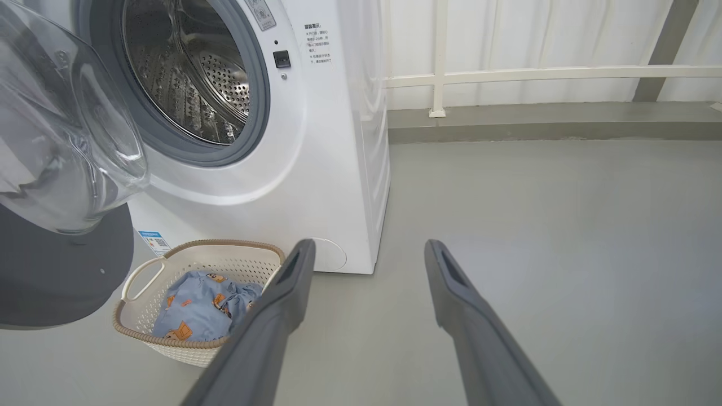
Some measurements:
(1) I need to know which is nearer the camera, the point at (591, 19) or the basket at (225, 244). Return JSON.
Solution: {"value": "basket at (225, 244)"}
